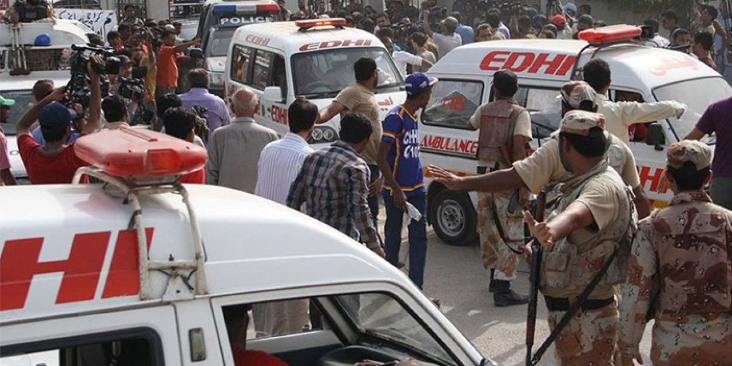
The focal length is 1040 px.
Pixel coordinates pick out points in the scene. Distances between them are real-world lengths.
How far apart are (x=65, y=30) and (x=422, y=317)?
1029 centimetres

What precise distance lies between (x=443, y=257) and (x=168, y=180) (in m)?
6.45

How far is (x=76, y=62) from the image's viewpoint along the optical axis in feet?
25.6

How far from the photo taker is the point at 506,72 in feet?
25.2

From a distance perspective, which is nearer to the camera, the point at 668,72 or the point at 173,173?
the point at 173,173

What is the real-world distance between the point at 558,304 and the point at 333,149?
5.68 ft

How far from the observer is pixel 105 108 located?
707 cm

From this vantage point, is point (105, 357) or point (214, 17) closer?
point (105, 357)

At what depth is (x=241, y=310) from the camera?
3.30 m

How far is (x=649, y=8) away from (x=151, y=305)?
69.8 feet

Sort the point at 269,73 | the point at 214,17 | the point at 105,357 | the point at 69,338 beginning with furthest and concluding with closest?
the point at 214,17 → the point at 269,73 → the point at 105,357 → the point at 69,338

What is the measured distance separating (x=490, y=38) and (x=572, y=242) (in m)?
9.79

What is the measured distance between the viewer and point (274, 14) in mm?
21484

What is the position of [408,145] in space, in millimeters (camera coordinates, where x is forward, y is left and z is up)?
(7516, -304, 271)

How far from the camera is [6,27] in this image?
12.3 metres

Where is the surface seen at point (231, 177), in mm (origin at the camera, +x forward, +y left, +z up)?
(7316, 948, 38)

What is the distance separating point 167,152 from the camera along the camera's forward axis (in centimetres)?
290

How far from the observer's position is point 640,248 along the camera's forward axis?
4.51 meters

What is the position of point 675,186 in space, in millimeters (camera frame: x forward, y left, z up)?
(4469, -1331, -16)

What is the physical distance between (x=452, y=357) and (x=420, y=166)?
4.29 metres

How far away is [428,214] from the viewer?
975cm

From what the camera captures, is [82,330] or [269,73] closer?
[82,330]

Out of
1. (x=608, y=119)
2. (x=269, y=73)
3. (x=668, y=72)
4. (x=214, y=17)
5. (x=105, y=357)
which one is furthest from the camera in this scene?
(x=214, y=17)
